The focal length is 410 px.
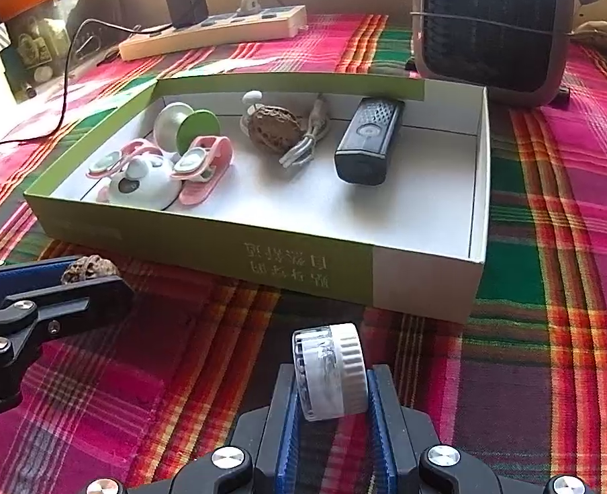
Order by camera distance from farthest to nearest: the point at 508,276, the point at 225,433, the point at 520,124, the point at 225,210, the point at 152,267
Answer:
the point at 520,124 → the point at 225,210 → the point at 152,267 → the point at 508,276 → the point at 225,433

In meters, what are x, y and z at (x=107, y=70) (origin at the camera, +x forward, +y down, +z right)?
(0.487, -0.245, -0.271)

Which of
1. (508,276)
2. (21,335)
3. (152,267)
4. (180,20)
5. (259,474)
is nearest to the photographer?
(259,474)

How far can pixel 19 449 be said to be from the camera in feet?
0.429

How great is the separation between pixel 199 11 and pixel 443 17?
35.6 centimetres

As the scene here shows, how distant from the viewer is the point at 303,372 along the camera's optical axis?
0.107 meters

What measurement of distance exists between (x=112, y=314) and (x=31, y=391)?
0.064 meters

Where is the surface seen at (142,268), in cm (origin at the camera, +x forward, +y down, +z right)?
(19.5, 1.0, -8.0)

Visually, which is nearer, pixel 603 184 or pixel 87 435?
pixel 87 435

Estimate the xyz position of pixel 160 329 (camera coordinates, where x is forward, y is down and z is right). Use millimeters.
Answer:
(168, 35, -62)

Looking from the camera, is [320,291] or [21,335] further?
[320,291]

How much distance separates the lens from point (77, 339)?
17.0cm

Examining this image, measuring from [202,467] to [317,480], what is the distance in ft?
0.197

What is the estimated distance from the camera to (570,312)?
14.5cm

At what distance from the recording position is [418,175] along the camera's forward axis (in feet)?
0.706

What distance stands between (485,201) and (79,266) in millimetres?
163

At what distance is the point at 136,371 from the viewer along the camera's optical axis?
0.506ft

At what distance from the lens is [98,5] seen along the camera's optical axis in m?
0.563

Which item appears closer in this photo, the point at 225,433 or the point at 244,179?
the point at 225,433

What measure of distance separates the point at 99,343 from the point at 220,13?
611mm

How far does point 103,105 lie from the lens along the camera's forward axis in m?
0.376

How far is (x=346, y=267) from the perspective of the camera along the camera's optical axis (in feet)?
0.481

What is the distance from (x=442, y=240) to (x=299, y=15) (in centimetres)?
39.4
